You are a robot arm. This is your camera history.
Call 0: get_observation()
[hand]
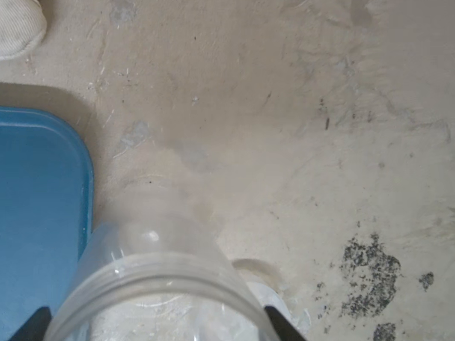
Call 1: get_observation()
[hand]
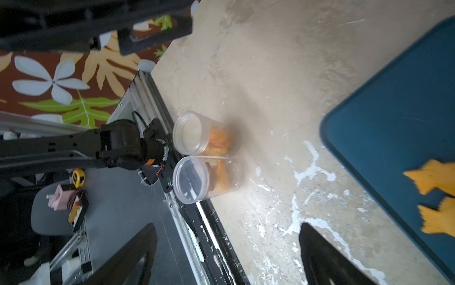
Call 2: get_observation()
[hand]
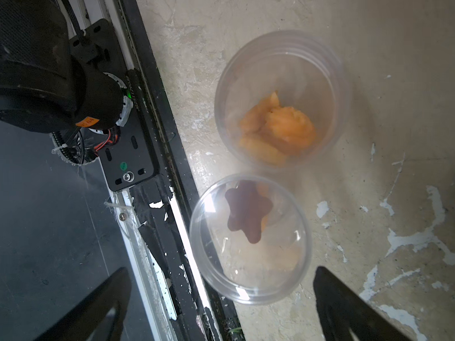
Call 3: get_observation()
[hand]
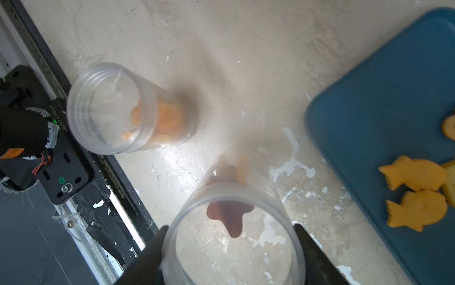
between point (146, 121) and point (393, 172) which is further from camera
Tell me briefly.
Point (393, 172), it's more distant.
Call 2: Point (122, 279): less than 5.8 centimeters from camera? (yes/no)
no
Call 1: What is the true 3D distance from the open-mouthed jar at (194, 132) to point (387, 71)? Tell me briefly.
Somewhere around 29.1 centimeters.
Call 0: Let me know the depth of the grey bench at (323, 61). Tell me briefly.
Estimated at 20.9 centimeters.
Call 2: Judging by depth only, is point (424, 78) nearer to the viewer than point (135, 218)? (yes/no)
yes
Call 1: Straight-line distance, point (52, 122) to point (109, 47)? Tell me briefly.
roughly 30.9 centimeters
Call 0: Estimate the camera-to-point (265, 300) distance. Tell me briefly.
20.9 centimeters, roughly.
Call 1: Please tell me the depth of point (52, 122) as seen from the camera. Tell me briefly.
Maybe 52.2 centimeters.
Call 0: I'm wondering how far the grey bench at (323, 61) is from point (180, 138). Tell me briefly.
It's about 10.6 centimeters.
